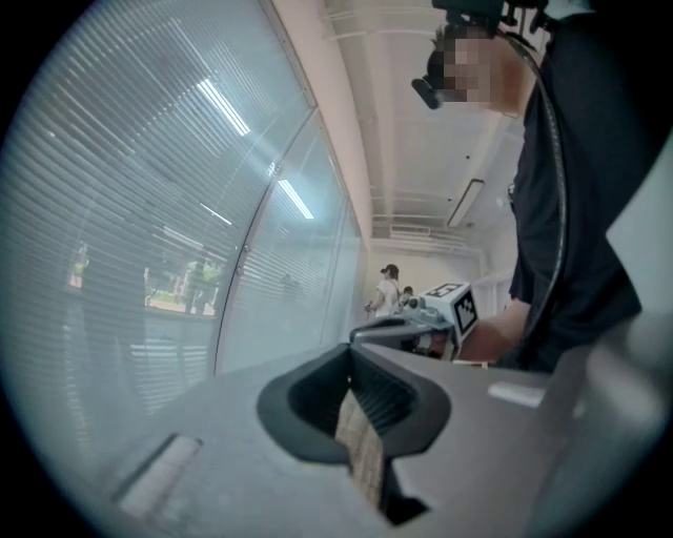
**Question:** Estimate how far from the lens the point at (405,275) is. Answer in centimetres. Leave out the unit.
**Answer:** 377.0

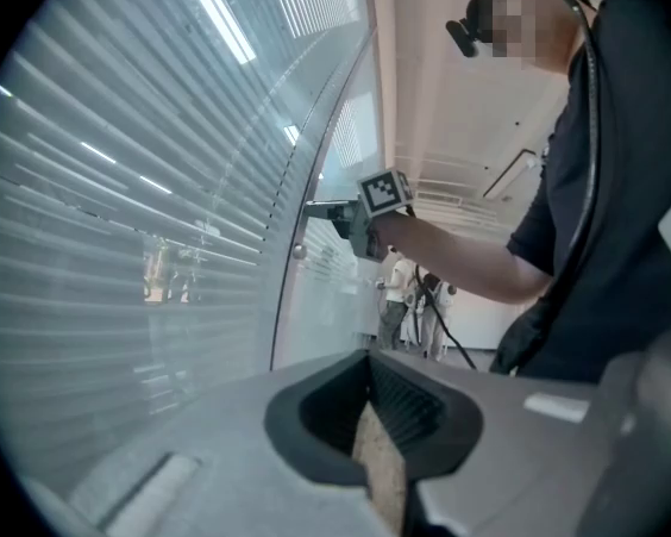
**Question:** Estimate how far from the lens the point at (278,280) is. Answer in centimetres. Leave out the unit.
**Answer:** 36.5

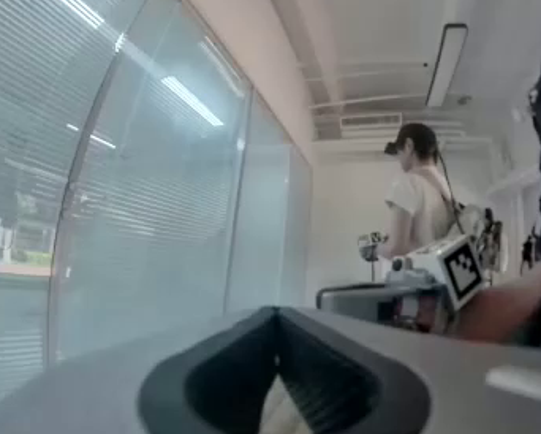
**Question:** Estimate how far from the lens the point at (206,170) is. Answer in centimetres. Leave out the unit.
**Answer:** 146.1

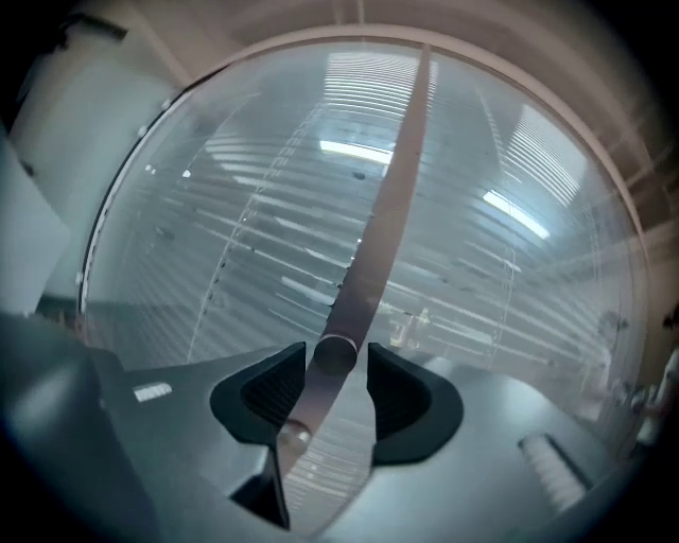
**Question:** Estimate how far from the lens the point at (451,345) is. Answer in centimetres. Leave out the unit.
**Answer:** 13.6

